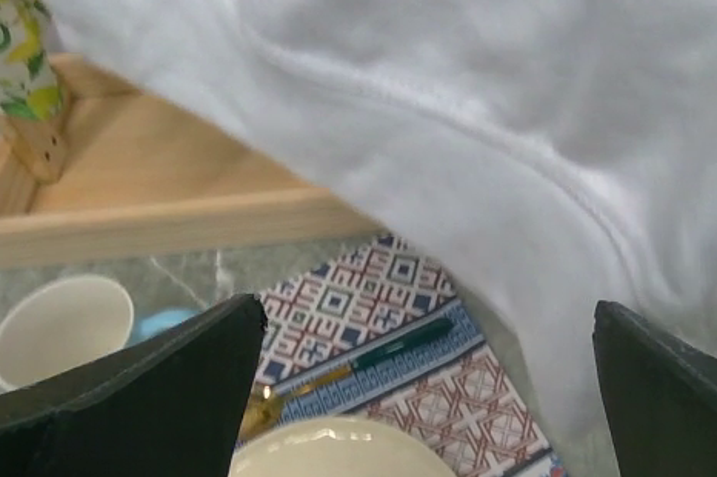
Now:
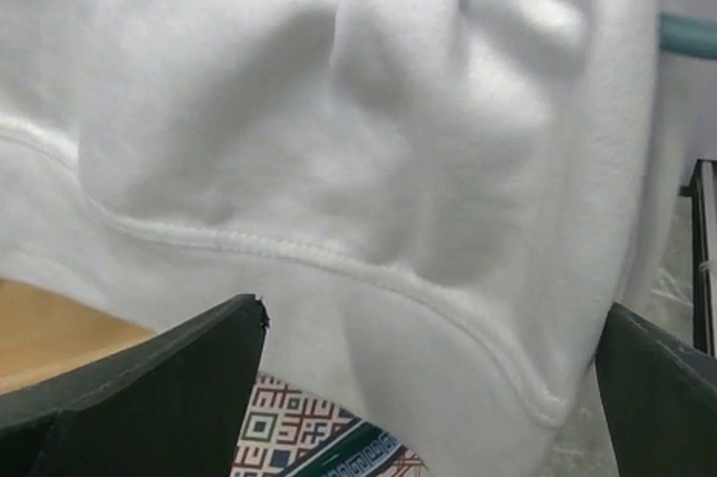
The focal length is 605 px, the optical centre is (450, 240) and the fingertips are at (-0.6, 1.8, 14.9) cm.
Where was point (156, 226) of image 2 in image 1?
[304, 61]
